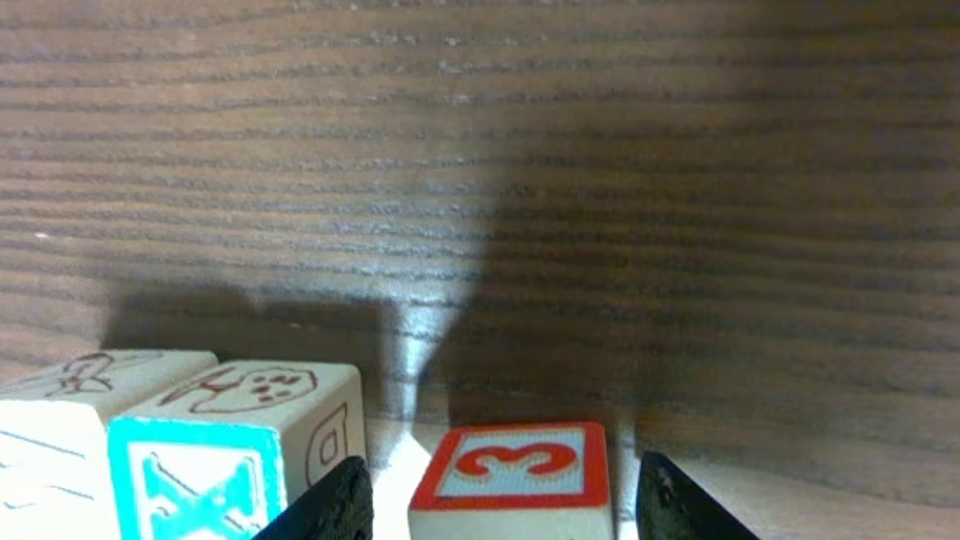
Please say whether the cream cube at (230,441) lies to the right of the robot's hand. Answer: no
